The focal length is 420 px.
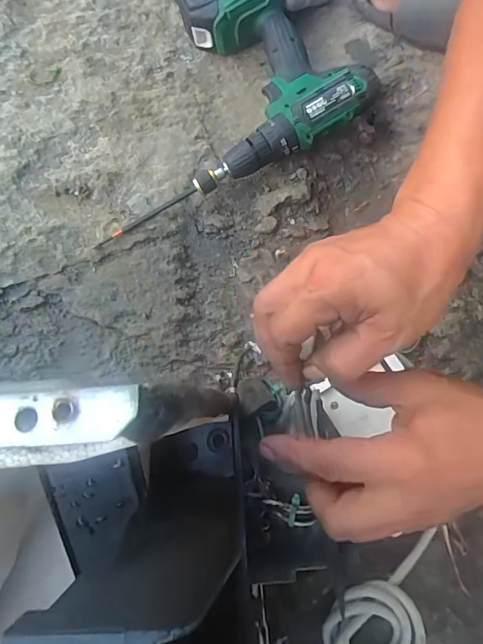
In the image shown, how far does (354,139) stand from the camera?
0.484 meters

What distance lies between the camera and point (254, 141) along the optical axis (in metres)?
0.443

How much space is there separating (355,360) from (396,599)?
0.254 m

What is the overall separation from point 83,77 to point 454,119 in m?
0.475

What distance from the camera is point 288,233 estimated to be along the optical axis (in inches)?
18.62

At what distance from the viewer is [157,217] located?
0.464 meters

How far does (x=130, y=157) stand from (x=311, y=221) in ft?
0.747

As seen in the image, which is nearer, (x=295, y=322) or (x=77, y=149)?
(x=295, y=322)

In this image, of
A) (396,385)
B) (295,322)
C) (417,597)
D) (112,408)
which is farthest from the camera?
(417,597)

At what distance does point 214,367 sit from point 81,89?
1.257 ft

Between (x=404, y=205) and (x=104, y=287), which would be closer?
(x=404, y=205)

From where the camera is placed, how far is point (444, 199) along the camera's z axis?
22.0cm

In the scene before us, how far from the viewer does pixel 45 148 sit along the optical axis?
0.496 m

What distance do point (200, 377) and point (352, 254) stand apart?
0.273 meters

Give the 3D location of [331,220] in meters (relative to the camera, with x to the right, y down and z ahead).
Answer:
(0.108, -0.121, 0.482)

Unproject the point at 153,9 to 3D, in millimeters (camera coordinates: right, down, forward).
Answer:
(-120, -425, 528)

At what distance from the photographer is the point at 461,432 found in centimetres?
24.4

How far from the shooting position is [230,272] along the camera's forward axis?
1.552 ft

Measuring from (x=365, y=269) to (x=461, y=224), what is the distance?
5.9 centimetres

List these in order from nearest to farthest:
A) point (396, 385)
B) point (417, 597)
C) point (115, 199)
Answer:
point (396, 385) < point (417, 597) < point (115, 199)

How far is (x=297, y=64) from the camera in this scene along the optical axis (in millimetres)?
440

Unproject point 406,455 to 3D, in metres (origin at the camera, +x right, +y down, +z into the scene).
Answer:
(0.093, 0.073, 0.243)

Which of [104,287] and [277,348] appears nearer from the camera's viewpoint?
[277,348]
